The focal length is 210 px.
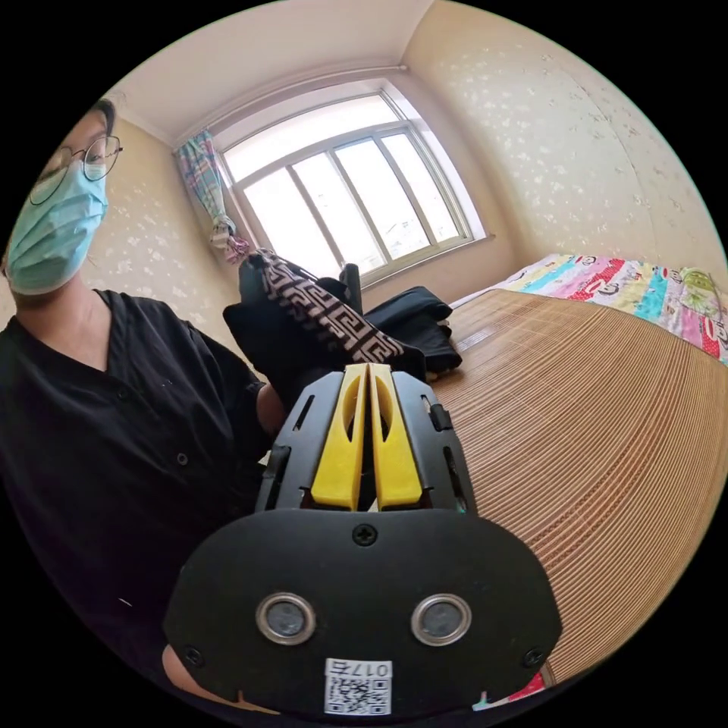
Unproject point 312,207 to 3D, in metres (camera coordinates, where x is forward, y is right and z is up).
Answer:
(1.726, -0.538, 1.660)

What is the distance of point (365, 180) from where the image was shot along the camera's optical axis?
1688 millimetres

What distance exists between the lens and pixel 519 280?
126.9 cm

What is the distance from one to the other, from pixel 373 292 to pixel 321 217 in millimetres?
955

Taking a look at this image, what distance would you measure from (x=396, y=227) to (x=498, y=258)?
1132 millimetres

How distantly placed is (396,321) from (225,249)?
168.9cm

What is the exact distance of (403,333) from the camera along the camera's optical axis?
0.986 metres

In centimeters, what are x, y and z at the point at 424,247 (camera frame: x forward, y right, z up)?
(199.0, 62.0, 132.9)

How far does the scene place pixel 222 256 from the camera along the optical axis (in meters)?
1.532

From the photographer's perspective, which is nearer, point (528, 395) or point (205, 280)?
point (528, 395)

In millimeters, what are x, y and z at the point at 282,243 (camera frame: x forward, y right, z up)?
(1831, -841, 1312)

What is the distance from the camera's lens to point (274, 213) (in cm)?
169.5

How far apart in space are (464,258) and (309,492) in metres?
2.376

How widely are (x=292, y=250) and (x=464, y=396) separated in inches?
82.07

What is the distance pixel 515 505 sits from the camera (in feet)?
0.995

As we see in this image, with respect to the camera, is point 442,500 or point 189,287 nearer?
point 442,500

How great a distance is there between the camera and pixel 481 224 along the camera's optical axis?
5.632ft

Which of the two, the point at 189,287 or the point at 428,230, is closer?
the point at 189,287

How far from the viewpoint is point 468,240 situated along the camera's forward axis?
6.240ft

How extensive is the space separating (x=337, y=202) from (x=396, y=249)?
0.797 m

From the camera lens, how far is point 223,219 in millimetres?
1319

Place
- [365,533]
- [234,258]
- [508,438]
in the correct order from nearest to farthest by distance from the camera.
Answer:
[365,533] → [508,438] → [234,258]

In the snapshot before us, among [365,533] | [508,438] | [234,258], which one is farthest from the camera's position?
[234,258]
